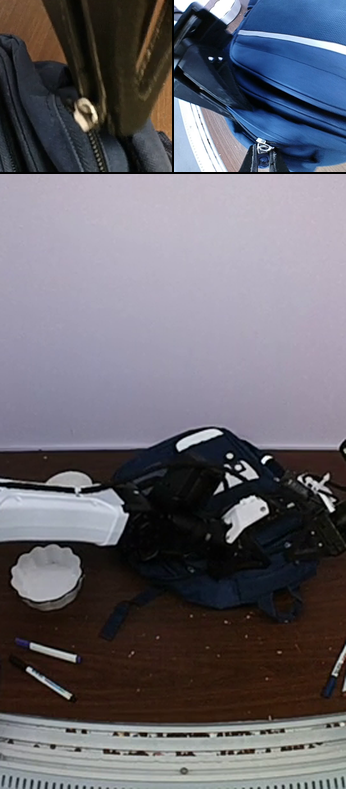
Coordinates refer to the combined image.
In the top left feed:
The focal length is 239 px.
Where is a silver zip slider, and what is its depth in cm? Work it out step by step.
Pixel: (86, 113)
Edge pixels: (75, 101), (94, 126)
Span in pixels = sqrt((94 - 75)^2 + (126 - 101)^2) = 31 px
Physical span: about 1.1 cm
Distance from the camera = focal length * physical span / span in pixels = 239 * 1.1 / 31 = 8.5 cm
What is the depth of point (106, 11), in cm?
6.5
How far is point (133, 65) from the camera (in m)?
0.078
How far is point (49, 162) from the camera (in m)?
0.106
